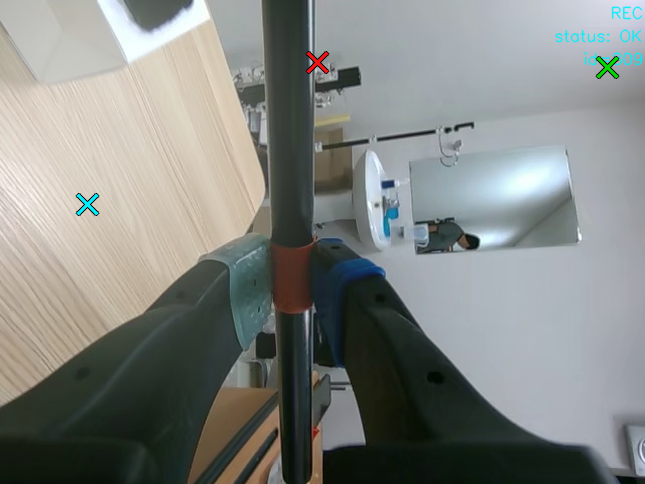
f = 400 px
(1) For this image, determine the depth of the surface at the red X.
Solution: 1.82 metres
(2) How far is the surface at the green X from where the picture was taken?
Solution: 1.87 metres
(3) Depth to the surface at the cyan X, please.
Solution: 0.32 metres
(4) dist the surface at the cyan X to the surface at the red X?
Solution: 1.71 metres
